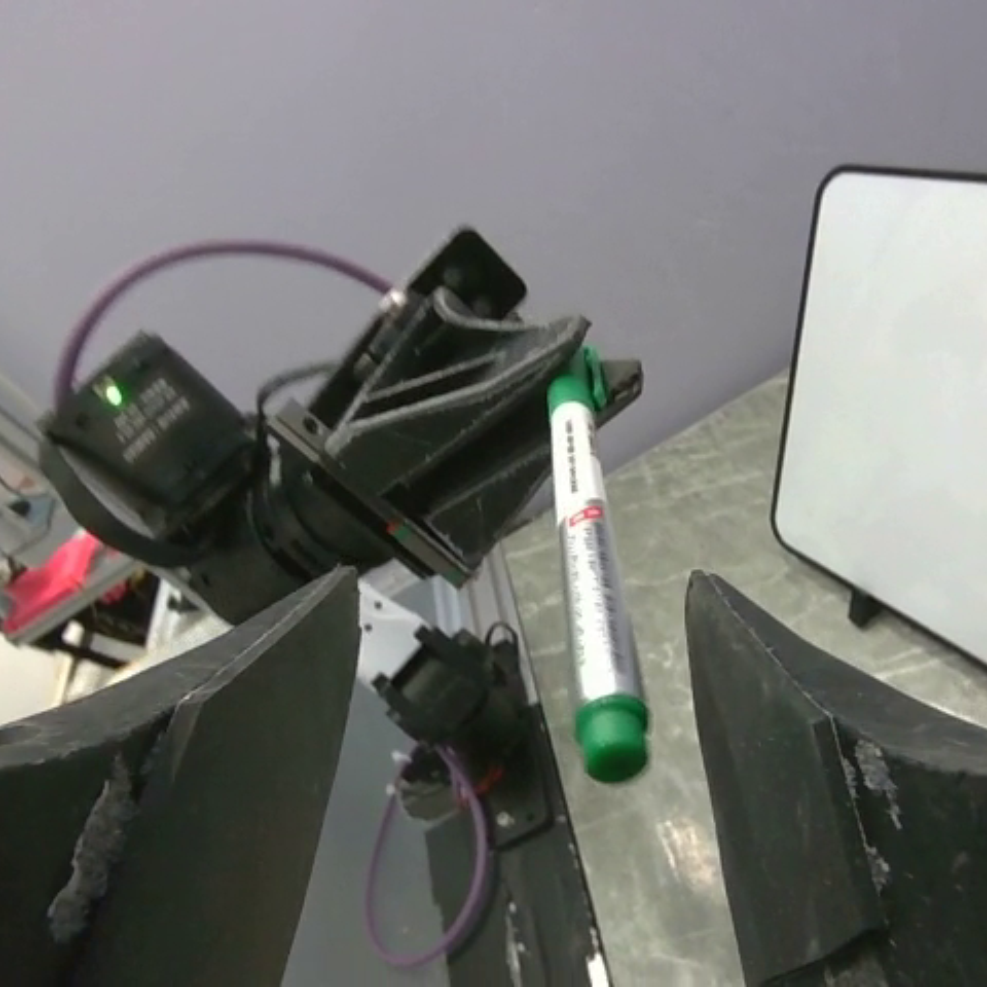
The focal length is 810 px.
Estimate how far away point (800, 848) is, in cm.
8.4
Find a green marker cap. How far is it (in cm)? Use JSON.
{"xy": [613, 720], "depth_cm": 10.7}
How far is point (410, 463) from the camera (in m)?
0.226
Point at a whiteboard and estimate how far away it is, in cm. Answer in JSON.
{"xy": [983, 471], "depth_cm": 50.1}
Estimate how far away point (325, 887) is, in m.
0.698
